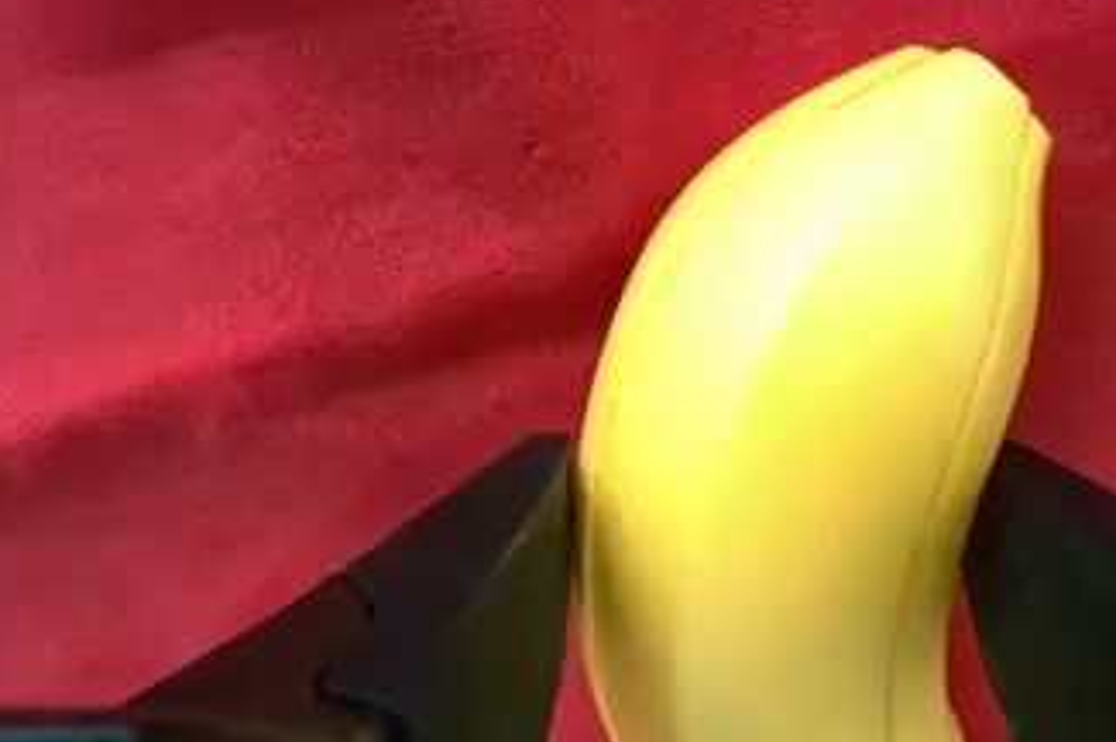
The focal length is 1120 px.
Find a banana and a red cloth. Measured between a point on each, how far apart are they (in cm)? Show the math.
Banana: pixel (825, 317), depth ≈ 8.8 cm
Red cloth: pixel (190, 18), depth ≈ 10.2 cm
Difference across the image ≈ 6.3 cm
Depth difference = 10.2 − 8.8 = 1.4 cm
Straight-line distance = √(difference across the image² + depth difference²) = √(6.3² + 1.4²) = 6.5 cm
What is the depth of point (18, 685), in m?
0.14
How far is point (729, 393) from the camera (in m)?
0.09
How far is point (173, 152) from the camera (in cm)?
10.8
